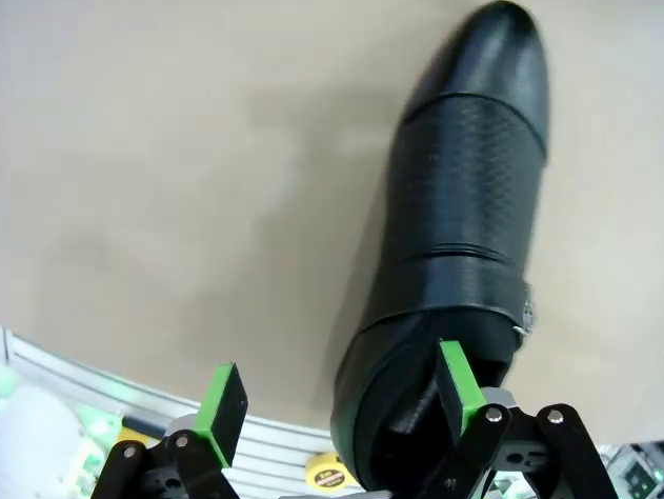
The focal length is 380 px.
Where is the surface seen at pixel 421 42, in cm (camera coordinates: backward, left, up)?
(-18.7, -4.9, 11.5)

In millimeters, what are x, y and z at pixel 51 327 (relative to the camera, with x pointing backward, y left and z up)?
(-216, 199, -55)

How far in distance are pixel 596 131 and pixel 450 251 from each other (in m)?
0.166

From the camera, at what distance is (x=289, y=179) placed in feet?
0.671

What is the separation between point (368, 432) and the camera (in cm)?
15.2

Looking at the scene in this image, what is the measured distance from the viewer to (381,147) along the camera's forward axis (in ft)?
0.669

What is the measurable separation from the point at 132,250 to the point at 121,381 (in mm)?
271

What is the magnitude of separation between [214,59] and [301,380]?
203 mm

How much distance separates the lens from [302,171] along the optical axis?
0.204 meters

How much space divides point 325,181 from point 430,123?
0.066 m

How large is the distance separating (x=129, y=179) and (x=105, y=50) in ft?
0.261

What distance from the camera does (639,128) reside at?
0.212m

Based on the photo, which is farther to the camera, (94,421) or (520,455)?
(94,421)

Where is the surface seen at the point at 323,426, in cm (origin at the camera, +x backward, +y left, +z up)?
(-25.8, 0.6, -12.9)

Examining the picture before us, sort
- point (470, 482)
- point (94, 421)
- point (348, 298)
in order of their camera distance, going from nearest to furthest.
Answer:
point (470, 482), point (348, 298), point (94, 421)

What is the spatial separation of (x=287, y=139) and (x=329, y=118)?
0.082 feet

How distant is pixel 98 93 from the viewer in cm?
17.8

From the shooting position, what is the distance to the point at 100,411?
395 mm

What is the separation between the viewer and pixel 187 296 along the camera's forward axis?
0.219m

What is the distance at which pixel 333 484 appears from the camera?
1.415 feet

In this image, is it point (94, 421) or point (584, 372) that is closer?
point (584, 372)

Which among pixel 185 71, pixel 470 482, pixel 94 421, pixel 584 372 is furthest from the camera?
pixel 94 421

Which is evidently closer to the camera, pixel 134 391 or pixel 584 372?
pixel 584 372
